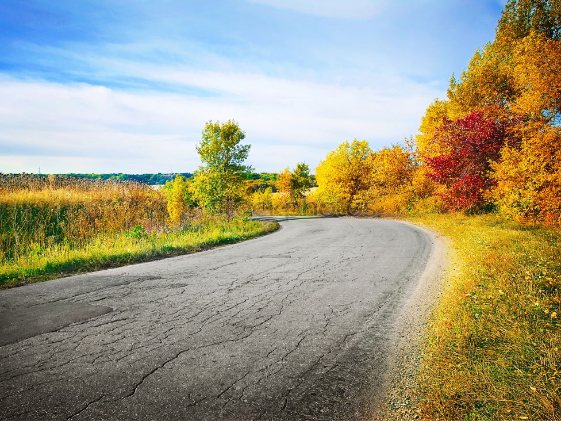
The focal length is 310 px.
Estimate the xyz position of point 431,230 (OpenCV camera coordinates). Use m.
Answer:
(7.38, 1.00, 15.18)

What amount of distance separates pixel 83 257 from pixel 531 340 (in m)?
8.51

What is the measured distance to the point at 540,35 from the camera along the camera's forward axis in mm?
10714

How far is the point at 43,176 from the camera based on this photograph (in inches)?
462

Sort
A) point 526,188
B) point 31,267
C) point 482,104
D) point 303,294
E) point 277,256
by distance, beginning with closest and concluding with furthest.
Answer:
1. point 303,294
2. point 31,267
3. point 277,256
4. point 526,188
5. point 482,104

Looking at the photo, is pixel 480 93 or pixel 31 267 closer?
pixel 31 267

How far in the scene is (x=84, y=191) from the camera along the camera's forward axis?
482 inches

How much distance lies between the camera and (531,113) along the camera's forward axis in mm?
10752

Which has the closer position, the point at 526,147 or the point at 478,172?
the point at 526,147

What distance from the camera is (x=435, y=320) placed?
4.32m

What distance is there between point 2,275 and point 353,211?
3004 cm

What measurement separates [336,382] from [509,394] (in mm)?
1363

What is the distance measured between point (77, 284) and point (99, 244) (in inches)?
145

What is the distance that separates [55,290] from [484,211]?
18828 millimetres

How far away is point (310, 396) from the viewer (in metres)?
2.70

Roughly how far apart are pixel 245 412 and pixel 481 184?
16042 mm

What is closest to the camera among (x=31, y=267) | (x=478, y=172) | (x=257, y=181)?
(x=31, y=267)

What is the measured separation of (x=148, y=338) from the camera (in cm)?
368

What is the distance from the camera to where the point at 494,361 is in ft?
9.57

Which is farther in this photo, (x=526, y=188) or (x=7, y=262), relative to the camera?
(x=526, y=188)

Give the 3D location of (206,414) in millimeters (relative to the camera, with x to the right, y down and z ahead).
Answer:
(-591, 1618, 2456)

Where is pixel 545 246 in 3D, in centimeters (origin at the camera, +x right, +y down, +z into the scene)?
(570, 77, 669)

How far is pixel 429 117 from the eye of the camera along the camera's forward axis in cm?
2297
